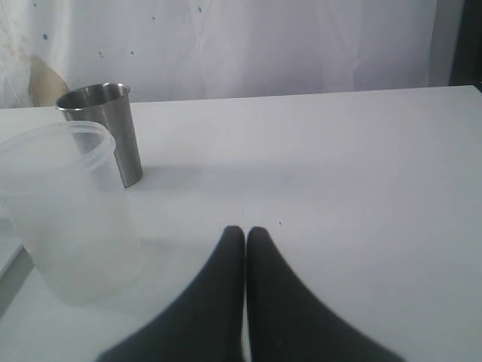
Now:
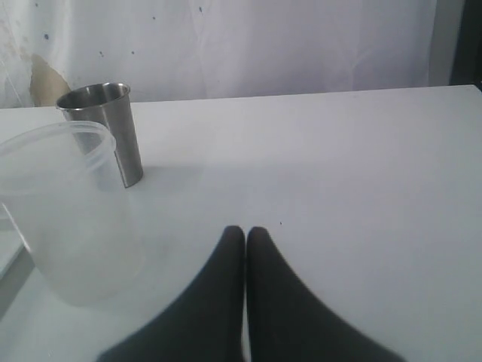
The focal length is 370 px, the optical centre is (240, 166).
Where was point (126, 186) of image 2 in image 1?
[125, 186]
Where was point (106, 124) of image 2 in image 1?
[106, 125]
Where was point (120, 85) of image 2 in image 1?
[120, 85]
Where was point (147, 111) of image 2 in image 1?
[147, 112]
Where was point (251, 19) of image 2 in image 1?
[251, 19]
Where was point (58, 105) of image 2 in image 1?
[57, 105]
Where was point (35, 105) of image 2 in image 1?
[34, 105]
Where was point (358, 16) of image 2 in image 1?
[358, 17]
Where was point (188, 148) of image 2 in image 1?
[188, 148]
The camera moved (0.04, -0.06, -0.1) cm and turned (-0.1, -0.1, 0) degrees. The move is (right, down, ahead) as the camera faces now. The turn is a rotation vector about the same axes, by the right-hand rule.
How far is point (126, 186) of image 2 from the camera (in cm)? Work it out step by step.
In image 1: (125, 186)
Lens distortion: small
Without the rotation = (125, 186) rotated by (0.1, 0.1, 0) degrees = (126, 185)
Disparity in y = 185 - 186 = -1 px, too small to triangulate
Depth by eye ≈ 47.9 cm
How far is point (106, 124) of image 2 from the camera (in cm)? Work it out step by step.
In image 1: (106, 125)
Lens distortion: small
Without the rotation = (106, 125) rotated by (0.1, 0.1, 0) degrees = (107, 124)
Disparity in x = 107 - 106 = 1 px, too small to triangulate
Depth by eye ≈ 42.8 cm
